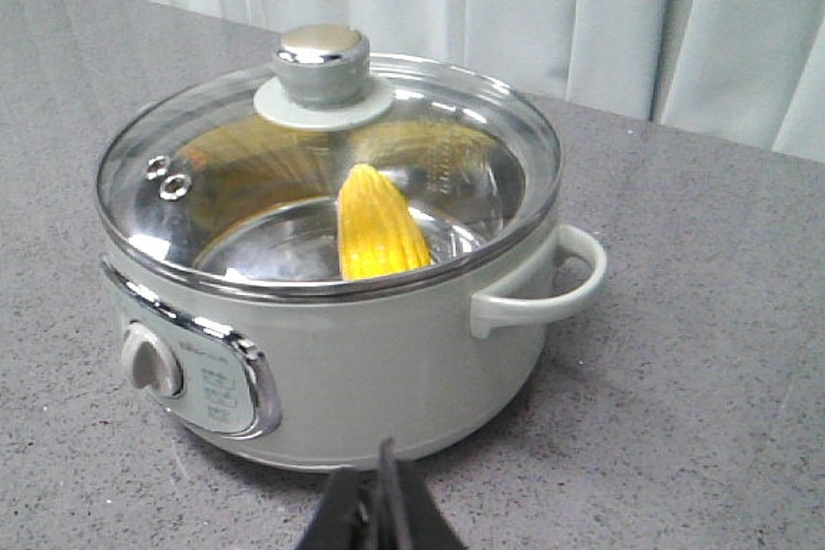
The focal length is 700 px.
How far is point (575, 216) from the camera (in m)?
0.561
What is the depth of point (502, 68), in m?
0.732
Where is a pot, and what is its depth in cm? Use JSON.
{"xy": [291, 364], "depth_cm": 30.6}
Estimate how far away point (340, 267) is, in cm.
38.8
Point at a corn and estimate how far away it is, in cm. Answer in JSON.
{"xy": [381, 239], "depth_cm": 38.7}
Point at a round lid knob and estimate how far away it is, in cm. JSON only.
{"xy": [320, 63], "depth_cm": 32.0}
